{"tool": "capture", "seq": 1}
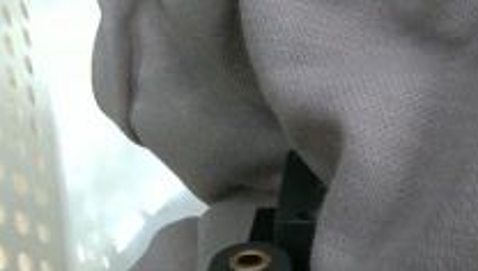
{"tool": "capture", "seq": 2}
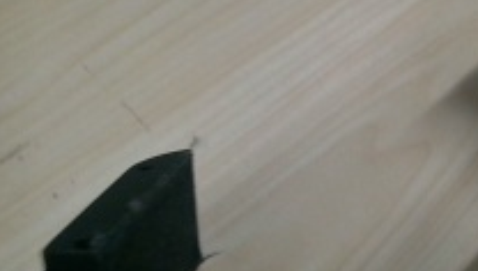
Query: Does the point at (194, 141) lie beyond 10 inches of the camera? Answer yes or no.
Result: no
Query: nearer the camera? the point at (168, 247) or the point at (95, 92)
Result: the point at (168, 247)
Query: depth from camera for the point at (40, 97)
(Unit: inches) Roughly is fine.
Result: 9 inches
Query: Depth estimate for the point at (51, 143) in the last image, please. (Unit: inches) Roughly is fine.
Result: 8 inches
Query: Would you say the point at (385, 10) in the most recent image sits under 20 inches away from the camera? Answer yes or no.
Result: yes
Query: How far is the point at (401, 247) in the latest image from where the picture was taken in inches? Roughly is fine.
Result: 7 inches
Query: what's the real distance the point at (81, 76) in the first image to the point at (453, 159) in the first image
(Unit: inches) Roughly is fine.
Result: 9 inches
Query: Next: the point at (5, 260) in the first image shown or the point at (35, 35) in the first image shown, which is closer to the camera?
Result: the point at (5, 260) in the first image shown
